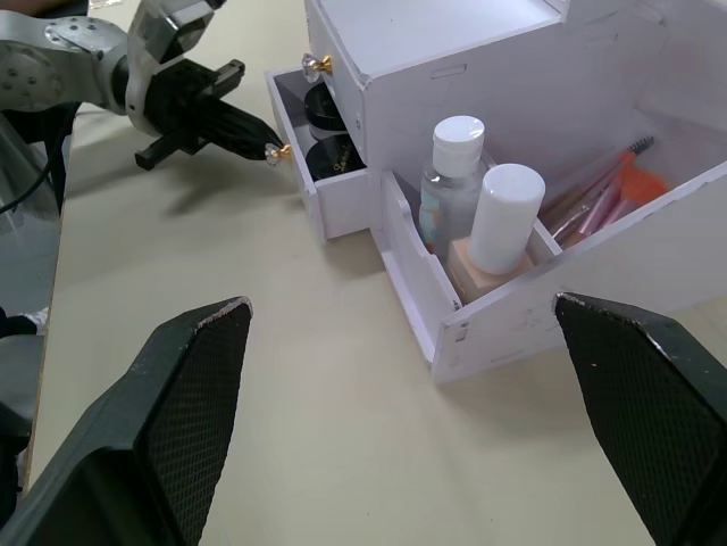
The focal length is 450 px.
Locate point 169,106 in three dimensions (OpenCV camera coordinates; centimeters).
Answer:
(-14.4, -11.7, 32.6)

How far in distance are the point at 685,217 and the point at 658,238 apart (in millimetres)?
13

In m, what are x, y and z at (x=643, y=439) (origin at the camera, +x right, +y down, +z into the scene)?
(0.045, 0.028, 0.073)

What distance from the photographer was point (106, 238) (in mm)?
329

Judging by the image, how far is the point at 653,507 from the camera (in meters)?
0.071

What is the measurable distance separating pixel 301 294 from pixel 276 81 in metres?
0.174

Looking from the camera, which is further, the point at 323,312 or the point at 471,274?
the point at 323,312

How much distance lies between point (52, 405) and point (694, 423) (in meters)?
0.300

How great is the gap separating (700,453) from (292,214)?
0.298 meters

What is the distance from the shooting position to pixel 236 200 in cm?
34.4

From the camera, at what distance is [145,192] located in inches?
13.99

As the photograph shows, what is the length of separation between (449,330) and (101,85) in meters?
0.319

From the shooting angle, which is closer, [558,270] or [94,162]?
[558,270]

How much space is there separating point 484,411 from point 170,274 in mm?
218

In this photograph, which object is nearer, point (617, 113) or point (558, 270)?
point (558, 270)

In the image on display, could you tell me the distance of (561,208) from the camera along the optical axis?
0.926 feet

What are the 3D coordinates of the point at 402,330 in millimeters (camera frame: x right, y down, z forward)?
(22, 38, 271)

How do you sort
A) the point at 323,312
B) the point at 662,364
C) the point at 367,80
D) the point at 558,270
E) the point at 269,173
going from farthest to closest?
the point at 269,173, the point at 323,312, the point at 367,80, the point at 558,270, the point at 662,364

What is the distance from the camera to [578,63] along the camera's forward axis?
24.9 cm

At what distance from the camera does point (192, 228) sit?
1.081ft

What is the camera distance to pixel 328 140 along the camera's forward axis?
314 mm

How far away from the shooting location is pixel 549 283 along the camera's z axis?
7.66 inches

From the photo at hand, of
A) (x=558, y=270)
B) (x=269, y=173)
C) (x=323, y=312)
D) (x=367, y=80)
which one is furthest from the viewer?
(x=269, y=173)
